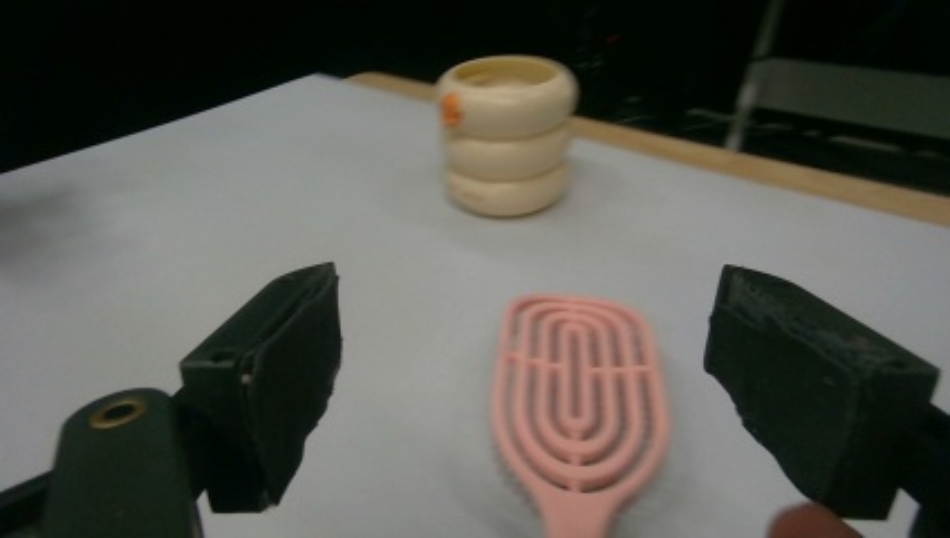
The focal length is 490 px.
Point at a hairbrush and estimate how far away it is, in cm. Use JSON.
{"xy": [581, 388], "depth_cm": 21.4}
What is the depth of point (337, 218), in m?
0.392
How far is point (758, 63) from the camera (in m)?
1.468
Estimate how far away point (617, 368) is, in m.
0.220
